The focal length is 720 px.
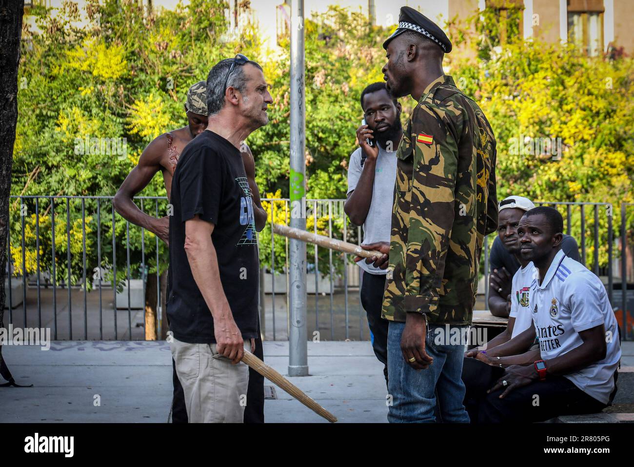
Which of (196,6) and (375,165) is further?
(196,6)

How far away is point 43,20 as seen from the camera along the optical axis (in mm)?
11109

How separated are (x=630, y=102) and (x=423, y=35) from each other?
36.0 ft

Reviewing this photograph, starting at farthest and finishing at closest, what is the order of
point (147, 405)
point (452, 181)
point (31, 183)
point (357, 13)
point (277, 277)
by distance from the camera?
point (277, 277)
point (357, 13)
point (31, 183)
point (147, 405)
point (452, 181)

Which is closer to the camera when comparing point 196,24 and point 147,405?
point 147,405

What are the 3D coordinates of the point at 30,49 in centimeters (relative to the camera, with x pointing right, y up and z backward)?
(-450, 290, -1125)

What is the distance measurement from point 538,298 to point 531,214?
0.48 meters

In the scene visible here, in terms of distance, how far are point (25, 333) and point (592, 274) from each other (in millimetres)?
5465

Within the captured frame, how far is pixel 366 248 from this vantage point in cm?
359

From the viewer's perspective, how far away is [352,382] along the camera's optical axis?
5.88m

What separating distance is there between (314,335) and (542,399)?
14.9ft

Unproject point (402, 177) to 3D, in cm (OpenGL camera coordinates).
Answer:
(34, 22, -286)

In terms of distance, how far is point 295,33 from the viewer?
5.97m

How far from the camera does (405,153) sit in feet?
9.29

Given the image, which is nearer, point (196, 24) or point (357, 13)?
point (196, 24)

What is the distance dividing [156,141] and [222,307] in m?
1.89

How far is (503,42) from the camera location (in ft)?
40.7

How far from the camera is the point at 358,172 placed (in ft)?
13.3

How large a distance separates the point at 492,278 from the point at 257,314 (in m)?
2.70

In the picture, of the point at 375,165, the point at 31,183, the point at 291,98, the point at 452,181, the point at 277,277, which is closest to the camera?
the point at 452,181

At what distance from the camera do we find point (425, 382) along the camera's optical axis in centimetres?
279

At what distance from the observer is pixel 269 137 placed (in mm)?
11297

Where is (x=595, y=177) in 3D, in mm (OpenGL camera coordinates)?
(4692, 936, -12047)
